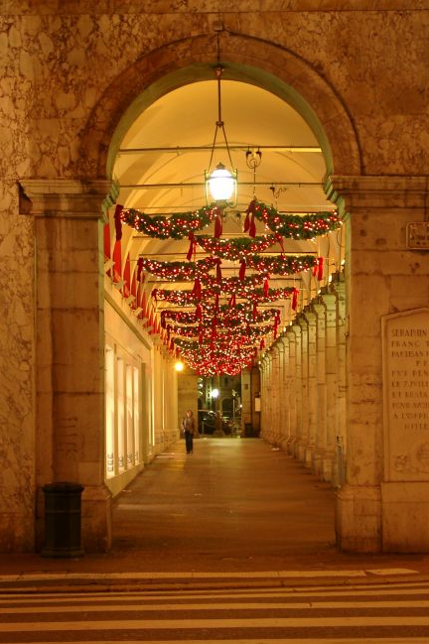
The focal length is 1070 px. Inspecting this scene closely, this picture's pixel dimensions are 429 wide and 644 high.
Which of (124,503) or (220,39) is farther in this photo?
(124,503)

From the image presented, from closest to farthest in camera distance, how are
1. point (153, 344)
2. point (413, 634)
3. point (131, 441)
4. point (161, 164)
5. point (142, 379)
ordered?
point (413, 634) → point (161, 164) → point (131, 441) → point (142, 379) → point (153, 344)

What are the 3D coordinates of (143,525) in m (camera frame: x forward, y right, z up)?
(16.80, -1.12, -3.20)

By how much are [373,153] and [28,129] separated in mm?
4473

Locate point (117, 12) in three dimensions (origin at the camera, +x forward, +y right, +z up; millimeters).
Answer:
(13943, -1257, 4023)

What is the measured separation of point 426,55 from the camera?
13.9 m

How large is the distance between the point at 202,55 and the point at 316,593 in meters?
7.15

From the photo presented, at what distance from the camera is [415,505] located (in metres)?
13.4

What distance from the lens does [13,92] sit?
13.9m

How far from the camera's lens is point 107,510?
13.6 m

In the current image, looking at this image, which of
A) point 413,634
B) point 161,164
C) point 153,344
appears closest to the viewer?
point 413,634

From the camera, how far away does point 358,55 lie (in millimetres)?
13903

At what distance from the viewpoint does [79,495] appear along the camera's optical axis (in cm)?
1304

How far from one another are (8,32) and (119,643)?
885cm

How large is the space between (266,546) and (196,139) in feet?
43.3

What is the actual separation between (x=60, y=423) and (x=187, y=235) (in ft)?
27.6

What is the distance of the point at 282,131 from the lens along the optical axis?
23.7m

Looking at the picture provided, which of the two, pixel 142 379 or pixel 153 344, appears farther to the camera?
pixel 153 344

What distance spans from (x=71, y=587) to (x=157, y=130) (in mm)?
13597

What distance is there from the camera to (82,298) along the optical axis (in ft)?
45.2

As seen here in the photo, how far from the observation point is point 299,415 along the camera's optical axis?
37960 millimetres

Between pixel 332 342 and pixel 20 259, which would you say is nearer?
pixel 20 259

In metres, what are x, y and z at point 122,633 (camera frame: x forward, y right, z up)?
(8.28, -0.71, -2.42)
